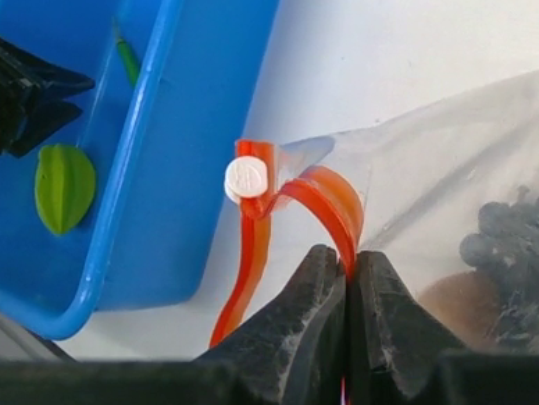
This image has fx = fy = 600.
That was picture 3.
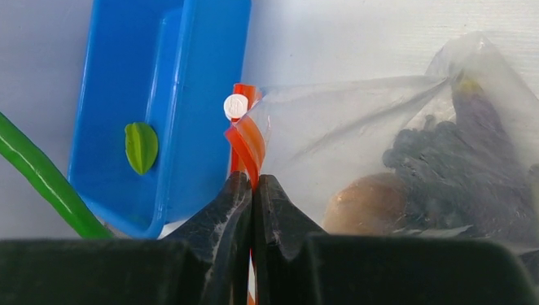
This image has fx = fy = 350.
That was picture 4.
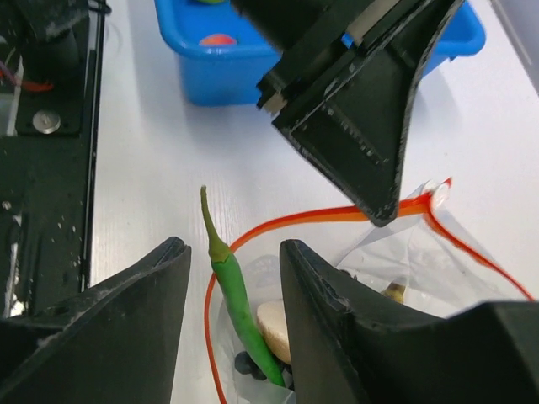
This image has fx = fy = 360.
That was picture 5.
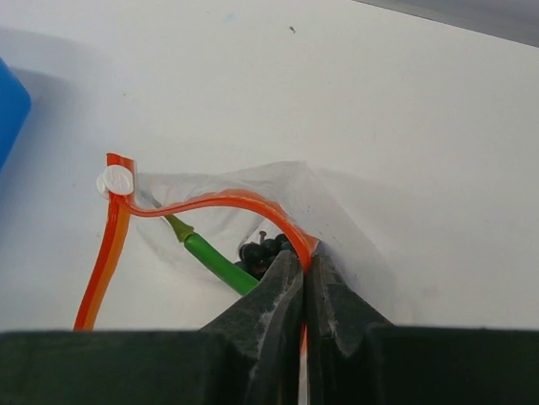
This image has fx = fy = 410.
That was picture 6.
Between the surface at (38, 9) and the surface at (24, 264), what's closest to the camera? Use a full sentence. Depth-wise, of the surface at (38, 9) and the surface at (24, 264), the nearer is the surface at (24, 264).
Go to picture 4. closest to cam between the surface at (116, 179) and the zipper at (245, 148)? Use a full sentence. Checking the surface at (116, 179) against the zipper at (245, 148), the one with less depth is the zipper at (245, 148).
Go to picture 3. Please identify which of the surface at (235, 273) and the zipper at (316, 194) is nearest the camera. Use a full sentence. Comparing how far the surface at (235, 273) and the zipper at (316, 194) are from the camera, the nearer is the zipper at (316, 194).
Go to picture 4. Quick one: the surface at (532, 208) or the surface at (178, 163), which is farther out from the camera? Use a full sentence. When the surface at (178, 163) and the surface at (532, 208) are compared by camera distance, the farther is the surface at (178, 163).
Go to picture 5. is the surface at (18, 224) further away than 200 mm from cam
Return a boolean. True
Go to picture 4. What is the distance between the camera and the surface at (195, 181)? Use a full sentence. As far as I can tell, the surface at (195, 181) is 453 mm from the camera.
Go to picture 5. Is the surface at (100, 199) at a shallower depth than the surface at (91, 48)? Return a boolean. True
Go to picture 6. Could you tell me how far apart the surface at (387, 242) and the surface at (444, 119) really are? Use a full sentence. The direct distance between the surface at (387, 242) and the surface at (444, 119) works out to 170 mm.
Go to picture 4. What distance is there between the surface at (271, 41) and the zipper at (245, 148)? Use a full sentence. The segment joining the surface at (271, 41) and the zipper at (245, 148) has a length of 369 mm.
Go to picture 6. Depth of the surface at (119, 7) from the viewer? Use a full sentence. The distance from the camera to the surface at (119, 7) is 569 mm.
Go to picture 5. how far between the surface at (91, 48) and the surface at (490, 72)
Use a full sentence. The segment joining the surface at (91, 48) and the surface at (490, 72) has a length of 629 mm.
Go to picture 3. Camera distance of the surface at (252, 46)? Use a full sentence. As far as I can tell, the surface at (252, 46) is 518 mm from the camera.
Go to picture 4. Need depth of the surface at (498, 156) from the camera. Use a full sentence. From where the picture was taken, the surface at (498, 156) is about 301 mm away.
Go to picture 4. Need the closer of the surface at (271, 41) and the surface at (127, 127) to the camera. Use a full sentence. Looking at the surface at (271, 41) and the surface at (127, 127), the camera sits closer to the surface at (271, 41).
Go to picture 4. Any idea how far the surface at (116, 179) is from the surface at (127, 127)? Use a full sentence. Between the surface at (116, 179) and the surface at (127, 127), the distance is 94 mm.
